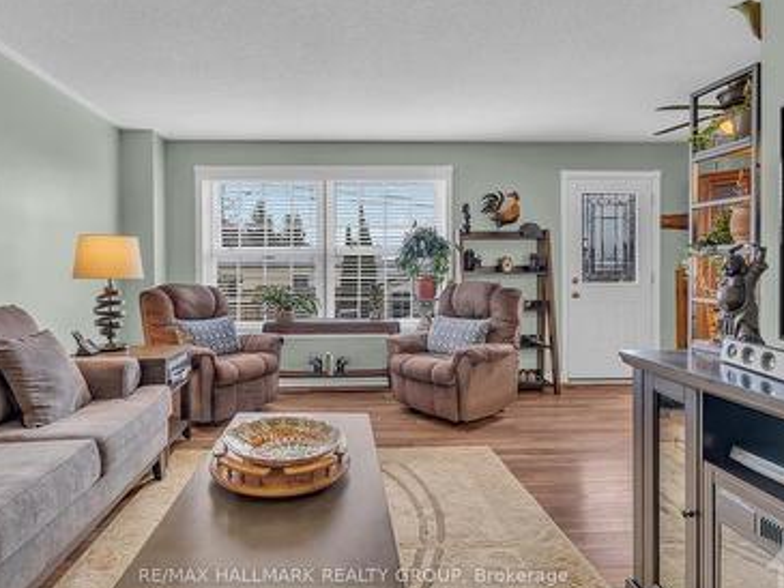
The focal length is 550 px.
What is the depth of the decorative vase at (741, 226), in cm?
290.5
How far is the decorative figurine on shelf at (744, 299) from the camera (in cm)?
167.7
